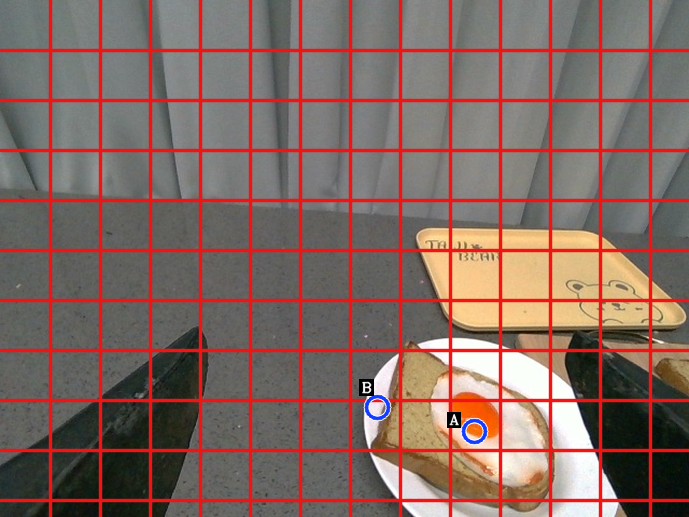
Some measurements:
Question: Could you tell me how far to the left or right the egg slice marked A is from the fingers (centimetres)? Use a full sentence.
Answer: The side offset from the fingertips to the egg slice marked A works out to 9 cm to the right.

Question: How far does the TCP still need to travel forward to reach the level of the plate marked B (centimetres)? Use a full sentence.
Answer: The axial distance from the jaws to the plate marked B is 18 cm.

